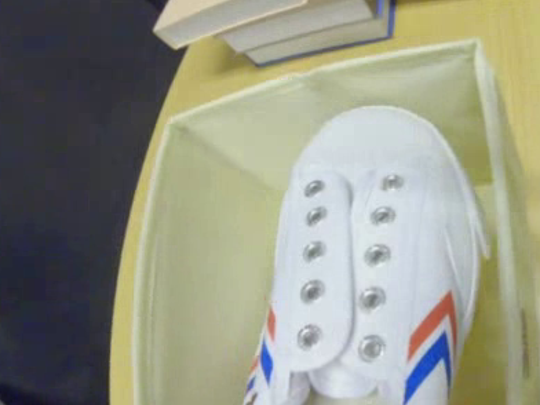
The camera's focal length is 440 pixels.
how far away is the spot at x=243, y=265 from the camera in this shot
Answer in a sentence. That's 301 millimetres.
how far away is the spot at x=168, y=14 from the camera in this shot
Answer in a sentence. That's 434 millimetres.
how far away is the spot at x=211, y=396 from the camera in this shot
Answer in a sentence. That's 246 millimetres.
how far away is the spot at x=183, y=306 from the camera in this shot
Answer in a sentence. That's 248 millimetres.
